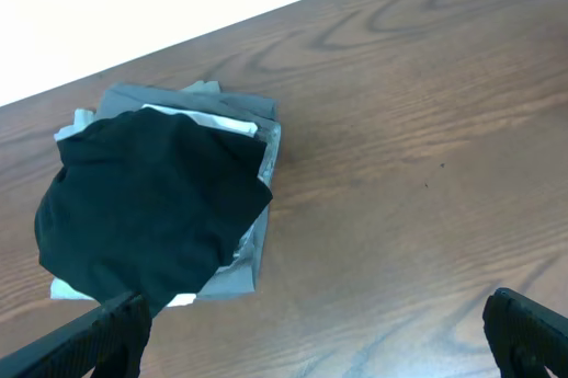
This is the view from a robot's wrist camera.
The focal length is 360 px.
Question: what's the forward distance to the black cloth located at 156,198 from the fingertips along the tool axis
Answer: About 21.4 cm.

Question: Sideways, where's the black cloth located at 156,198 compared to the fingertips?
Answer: Left: 14.8 cm.

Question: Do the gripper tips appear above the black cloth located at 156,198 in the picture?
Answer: No.

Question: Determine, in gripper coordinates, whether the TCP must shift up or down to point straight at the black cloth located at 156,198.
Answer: Down.

